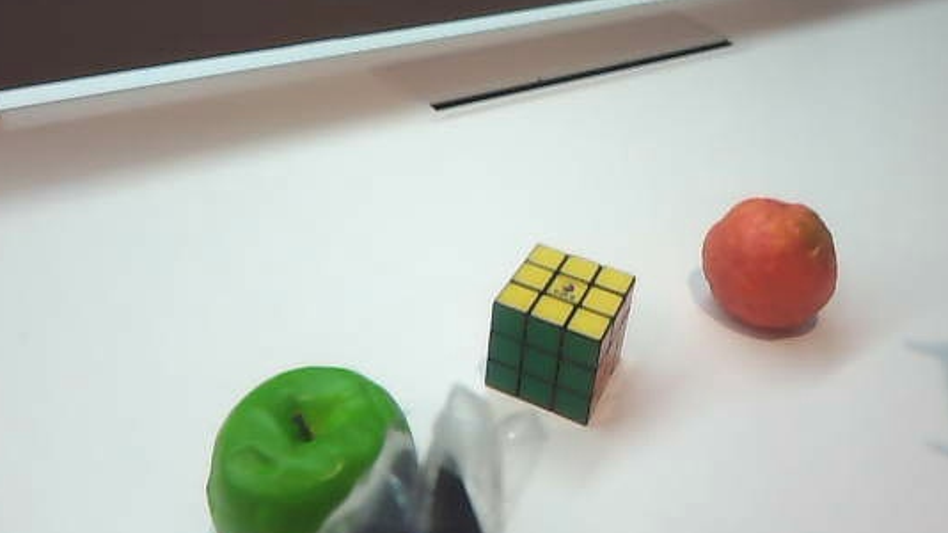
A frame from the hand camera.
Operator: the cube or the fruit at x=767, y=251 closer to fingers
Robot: The cube is nearer.
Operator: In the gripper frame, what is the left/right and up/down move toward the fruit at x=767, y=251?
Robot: It's 6.0 inches right and 7.0 inches down in the gripper's frame.
